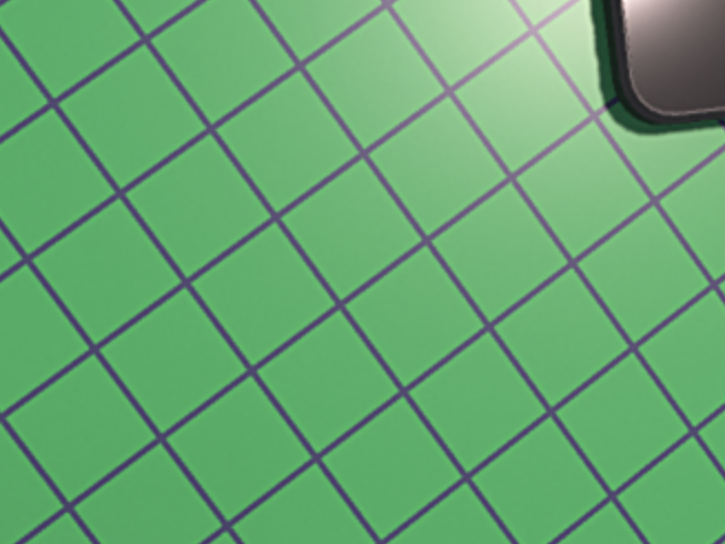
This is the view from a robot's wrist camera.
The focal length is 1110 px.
Query: What's the distance between the point at (697,396) and the point at (335,534)?
(A) 0.13 m
(B) 0.08 m
Result: B
Query: Need depth of the point at (302,189) from the camera.
(A) 0.35 m
(B) 0.21 m
Result: B
Query: distance from the point at (462,354) to the point at (373,52)?
(A) 0.06 m
(B) 0.03 m
Result: A
Query: Tell me the distance between the camera and the point at (697,396).
(A) 0.22 m
(B) 0.54 m
(C) 0.35 m
(D) 0.84 m
Result: A
Query: How far is the point at (462,354) from where the picture was taken?
(A) 0.22 m
(B) 0.10 m
Result: A
Query: does the point at (298,92) exceed 0.1 m in distance from the camera
(A) No
(B) Yes
Result: B
Query: Any idea how far the point at (615,458) is from the point at (302,189)?
(A) 0.08 m
(B) 0.15 m
(C) 0.04 m
Result: A
Query: How far away does the point at (615,458) sit from the point where this was shot?
(A) 0.22 m
(B) 0.09 m
(C) 0.14 m
Result: A
